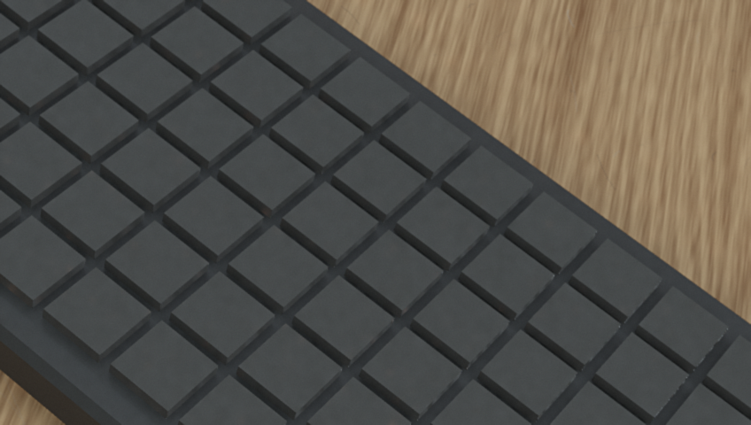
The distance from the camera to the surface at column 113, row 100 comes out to 16.6 inches.
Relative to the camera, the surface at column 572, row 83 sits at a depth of 18.9 inches.
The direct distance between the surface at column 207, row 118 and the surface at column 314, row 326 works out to 2.4 inches.
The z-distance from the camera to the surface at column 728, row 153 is 18.8 inches.
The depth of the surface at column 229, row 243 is 15.7 inches.
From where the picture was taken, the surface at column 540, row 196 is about 16.9 inches away.
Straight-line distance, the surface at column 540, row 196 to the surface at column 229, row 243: 3.1 inches.
